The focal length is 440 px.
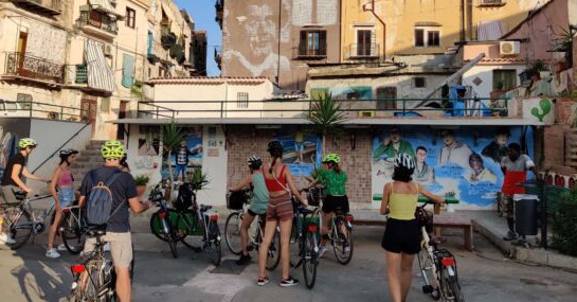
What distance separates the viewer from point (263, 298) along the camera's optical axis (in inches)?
216

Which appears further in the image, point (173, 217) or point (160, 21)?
point (160, 21)

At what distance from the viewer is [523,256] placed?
766 cm

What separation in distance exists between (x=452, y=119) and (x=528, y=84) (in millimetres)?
4567

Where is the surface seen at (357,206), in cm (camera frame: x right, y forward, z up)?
(221, 1433, -177)

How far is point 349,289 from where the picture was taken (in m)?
5.93

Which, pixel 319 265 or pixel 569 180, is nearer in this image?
pixel 319 265

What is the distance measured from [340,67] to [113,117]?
1723 cm

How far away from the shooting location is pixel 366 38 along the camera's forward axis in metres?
32.7

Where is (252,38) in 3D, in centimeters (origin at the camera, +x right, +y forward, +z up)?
(-274, 3357, 854)

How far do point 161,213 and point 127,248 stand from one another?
11.2 ft

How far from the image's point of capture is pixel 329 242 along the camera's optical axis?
25.6 ft

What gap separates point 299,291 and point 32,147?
5.53 metres

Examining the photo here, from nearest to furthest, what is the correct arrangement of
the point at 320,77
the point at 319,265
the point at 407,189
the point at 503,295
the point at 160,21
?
the point at 407,189 < the point at 503,295 < the point at 319,265 < the point at 320,77 < the point at 160,21

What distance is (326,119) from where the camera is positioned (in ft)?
44.0

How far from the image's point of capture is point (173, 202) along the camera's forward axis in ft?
26.2

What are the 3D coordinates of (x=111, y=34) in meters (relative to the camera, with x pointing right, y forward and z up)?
(-12.73, 31.54, 8.39)

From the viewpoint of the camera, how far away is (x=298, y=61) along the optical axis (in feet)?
108

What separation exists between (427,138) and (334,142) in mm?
2922

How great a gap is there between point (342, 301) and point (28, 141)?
618 centimetres

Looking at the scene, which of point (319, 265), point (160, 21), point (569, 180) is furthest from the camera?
point (160, 21)

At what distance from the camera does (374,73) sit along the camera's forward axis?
25.2m

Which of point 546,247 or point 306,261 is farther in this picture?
point 546,247
